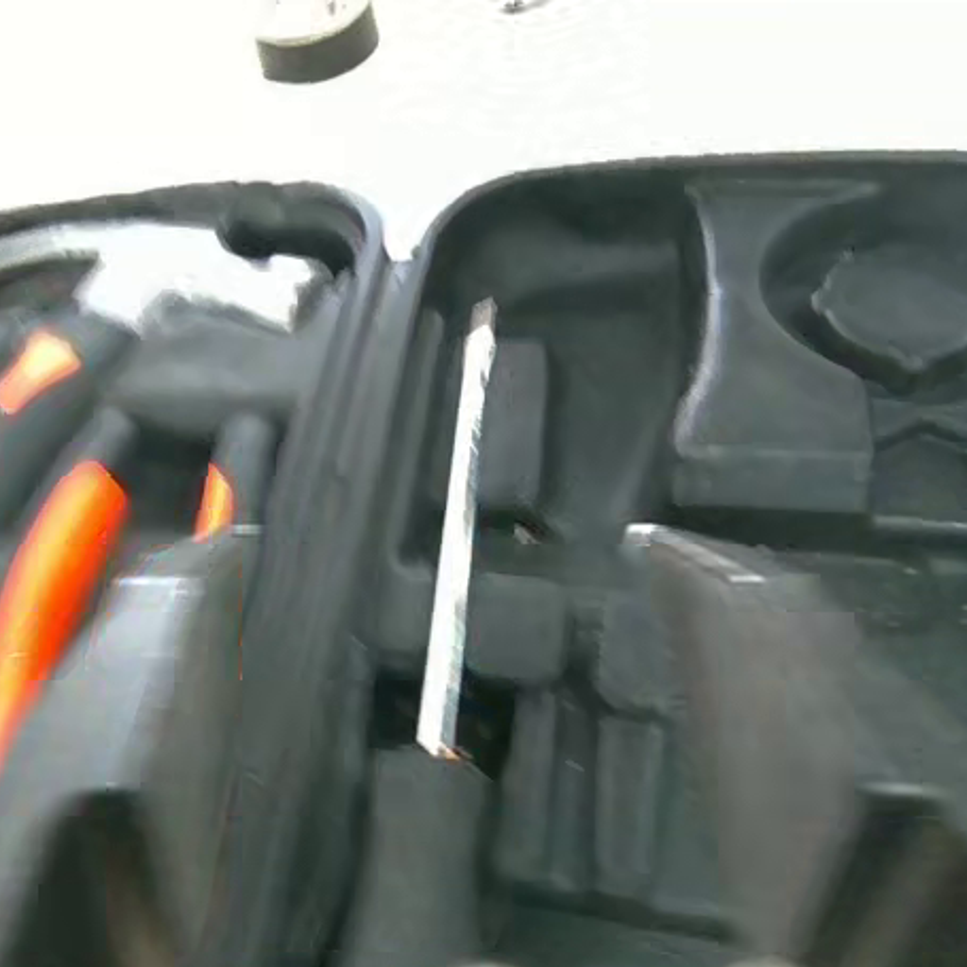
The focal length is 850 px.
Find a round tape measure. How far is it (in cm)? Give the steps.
Pixel: (309, 41)
Edges: (258, 41), (377, 41)
Span in the image = 377 - 258 = 119 px
Real span ~ 4.3 cm
Distance = focal length * real span / span in the image = 850 * 4.3 / 119 = 30.7 cm
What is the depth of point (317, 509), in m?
0.161
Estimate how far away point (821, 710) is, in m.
0.069
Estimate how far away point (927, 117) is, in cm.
23.3
